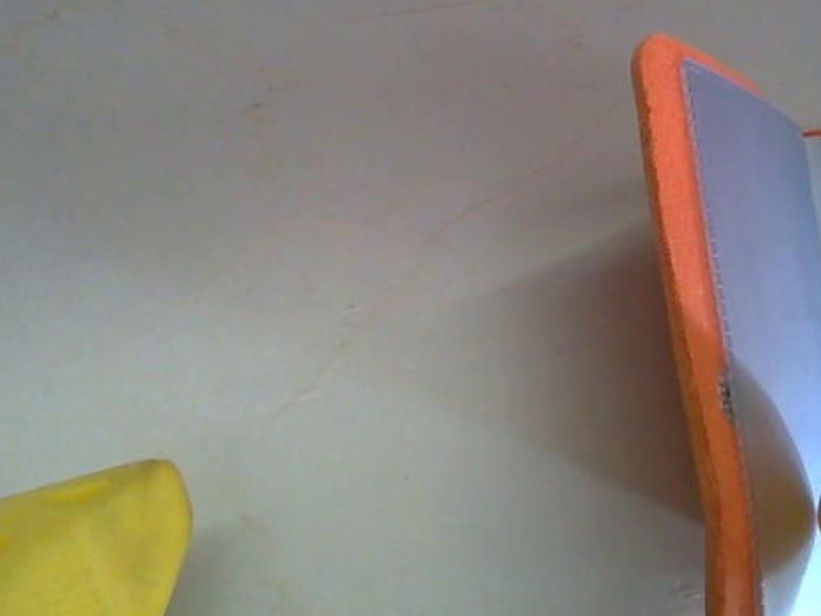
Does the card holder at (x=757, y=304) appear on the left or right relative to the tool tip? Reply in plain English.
Aligning the TCP with the card holder at (x=757, y=304) requires a shift to the right.

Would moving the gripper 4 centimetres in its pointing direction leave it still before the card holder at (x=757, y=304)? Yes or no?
No

